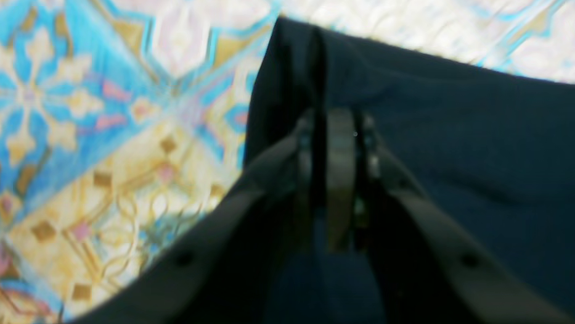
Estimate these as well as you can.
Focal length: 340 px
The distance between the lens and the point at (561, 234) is 18.5 centimetres.
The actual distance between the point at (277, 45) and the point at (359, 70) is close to 4.5 centimetres.
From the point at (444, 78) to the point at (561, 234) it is 12.2 centimetres.
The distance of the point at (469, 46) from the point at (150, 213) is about 20.4 centimetres.
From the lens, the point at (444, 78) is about 17.9 centimetres away.
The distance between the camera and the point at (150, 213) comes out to 17.4 centimetres.
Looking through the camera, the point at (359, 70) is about 17.3 centimetres away.
